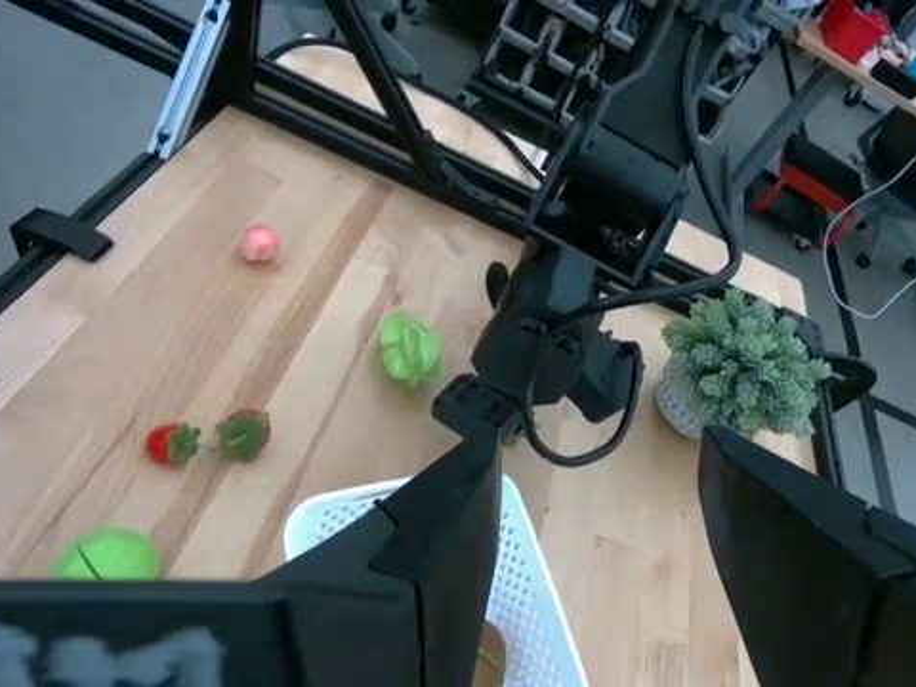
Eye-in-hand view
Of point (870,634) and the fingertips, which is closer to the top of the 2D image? the fingertips
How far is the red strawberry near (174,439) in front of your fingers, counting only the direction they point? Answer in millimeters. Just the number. 261
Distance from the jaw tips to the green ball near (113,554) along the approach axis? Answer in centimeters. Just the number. 17.9
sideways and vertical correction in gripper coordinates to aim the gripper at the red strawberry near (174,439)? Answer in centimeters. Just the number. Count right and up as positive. [-25.2, -14.4]
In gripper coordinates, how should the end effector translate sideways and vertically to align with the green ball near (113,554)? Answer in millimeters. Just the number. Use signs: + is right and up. [-246, -170]
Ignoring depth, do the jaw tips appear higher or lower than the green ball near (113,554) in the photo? higher
